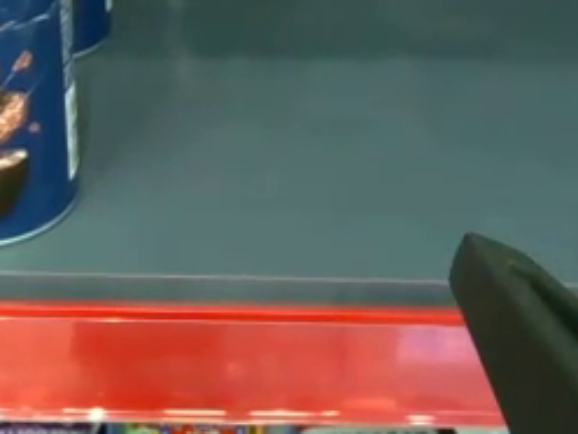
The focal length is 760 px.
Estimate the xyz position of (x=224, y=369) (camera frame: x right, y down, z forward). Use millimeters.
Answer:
(-21, 49, 246)

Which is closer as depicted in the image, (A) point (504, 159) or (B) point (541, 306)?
(B) point (541, 306)

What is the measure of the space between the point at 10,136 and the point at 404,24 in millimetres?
232

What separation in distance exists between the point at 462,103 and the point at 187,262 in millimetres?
154

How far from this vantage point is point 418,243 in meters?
0.278

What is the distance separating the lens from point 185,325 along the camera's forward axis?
239 millimetres

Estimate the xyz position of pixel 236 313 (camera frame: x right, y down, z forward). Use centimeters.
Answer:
(-1.7, 3.0, 24.1)

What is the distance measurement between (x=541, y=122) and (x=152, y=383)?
0.645 feet

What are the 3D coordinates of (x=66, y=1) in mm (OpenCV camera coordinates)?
(-65, -63, 224)

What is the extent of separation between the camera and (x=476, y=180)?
31.0 centimetres

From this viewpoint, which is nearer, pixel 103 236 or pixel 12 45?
pixel 12 45

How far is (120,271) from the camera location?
243mm

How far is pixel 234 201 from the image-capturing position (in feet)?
0.918

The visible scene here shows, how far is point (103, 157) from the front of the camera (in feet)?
0.945

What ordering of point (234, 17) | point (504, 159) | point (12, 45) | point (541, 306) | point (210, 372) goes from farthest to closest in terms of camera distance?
point (234, 17) → point (504, 159) → point (210, 372) → point (12, 45) → point (541, 306)

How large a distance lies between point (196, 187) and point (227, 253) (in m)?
0.036

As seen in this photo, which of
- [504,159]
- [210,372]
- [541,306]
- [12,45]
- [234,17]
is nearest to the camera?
[541,306]

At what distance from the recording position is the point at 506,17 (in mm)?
416

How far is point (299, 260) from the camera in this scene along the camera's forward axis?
10.31 inches

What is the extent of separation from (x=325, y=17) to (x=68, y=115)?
18.7cm

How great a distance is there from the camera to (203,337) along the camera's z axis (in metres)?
0.241

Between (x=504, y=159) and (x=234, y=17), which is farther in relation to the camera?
(x=234, y=17)

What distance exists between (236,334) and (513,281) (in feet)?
0.445
